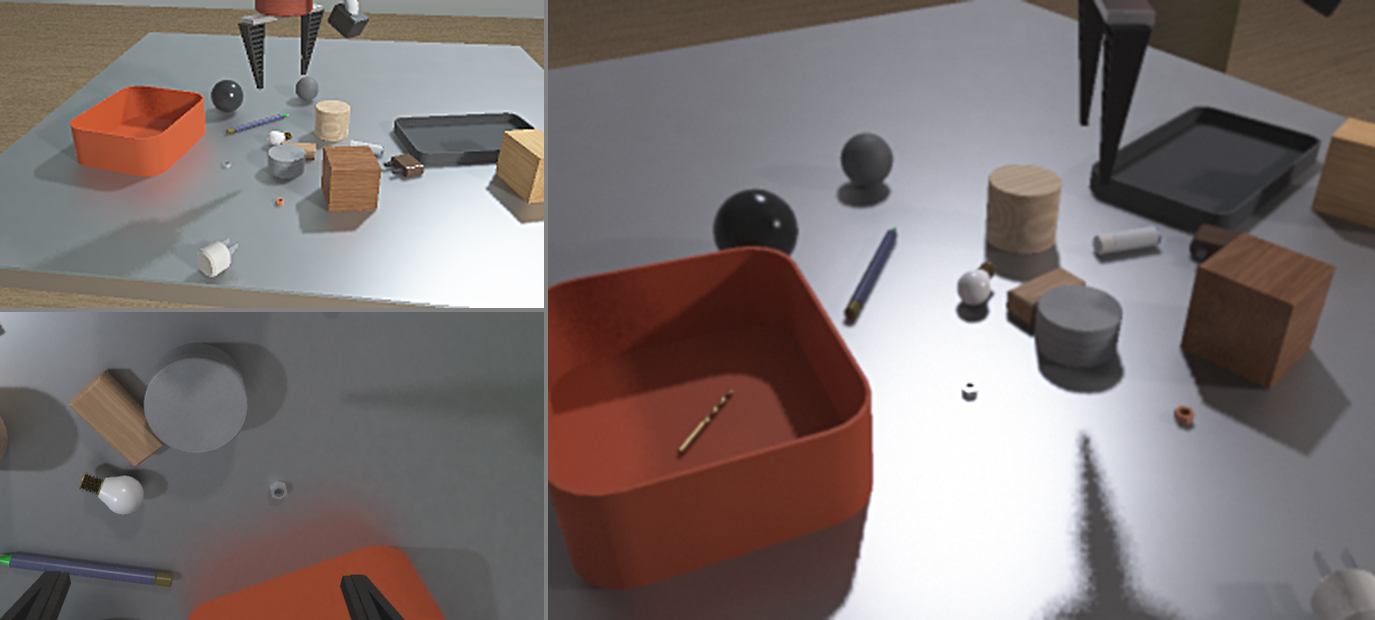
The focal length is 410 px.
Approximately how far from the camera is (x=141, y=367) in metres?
0.208

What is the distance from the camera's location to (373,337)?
22.0cm

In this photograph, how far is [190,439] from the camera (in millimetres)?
205

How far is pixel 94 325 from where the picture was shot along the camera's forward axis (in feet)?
0.631

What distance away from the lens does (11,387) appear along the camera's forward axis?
20.1 centimetres

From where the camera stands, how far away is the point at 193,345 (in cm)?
20.1

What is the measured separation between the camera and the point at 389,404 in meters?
0.244

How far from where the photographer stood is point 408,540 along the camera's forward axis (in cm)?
30.4

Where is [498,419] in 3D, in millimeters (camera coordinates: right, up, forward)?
(132, 29, 261)

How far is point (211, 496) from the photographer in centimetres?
26.0
